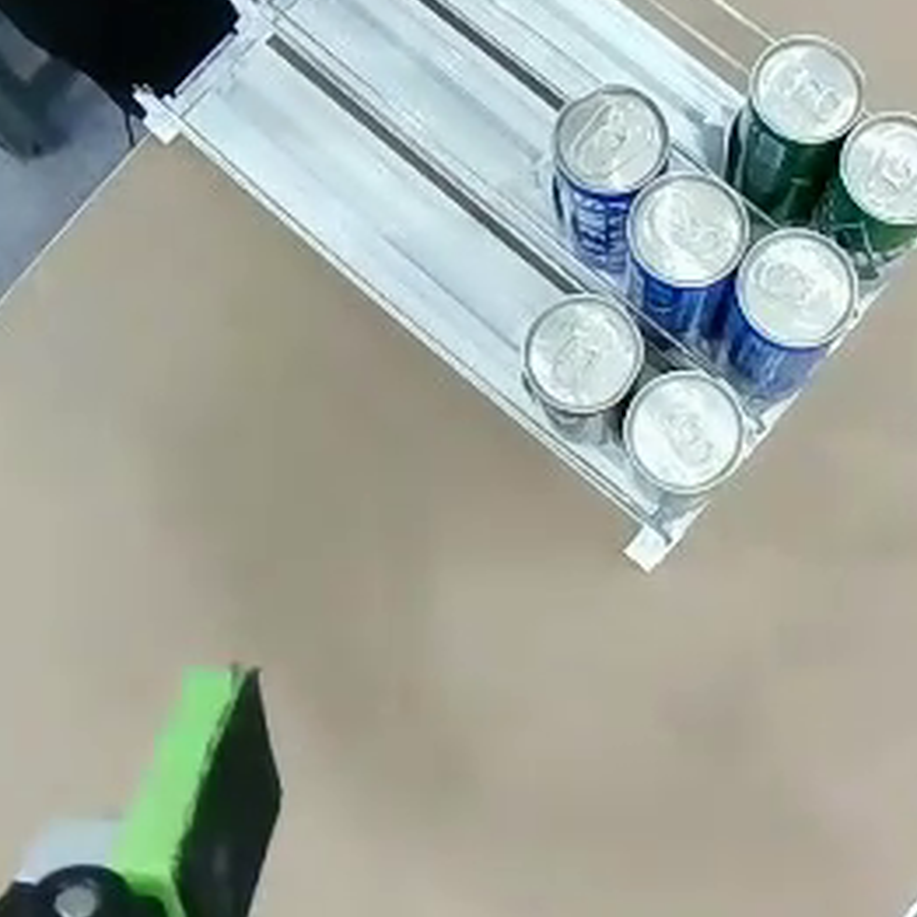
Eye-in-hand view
In a mirrored copy of this image, which would be further right, the blue-and-white can seen at (691, 225) or the green can seen at (887, 201)? -> The blue-and-white can.
To crop this photo so the green can seen at (887, 201) stays in but the blue-and-white can seen at (691, 225) is cut off, which side should I trim from, right or left? -> Left.
Which half of the frame is the worse place to drop a tool that must not touch the blue can seen at (614, 141), left or right? -> Right.
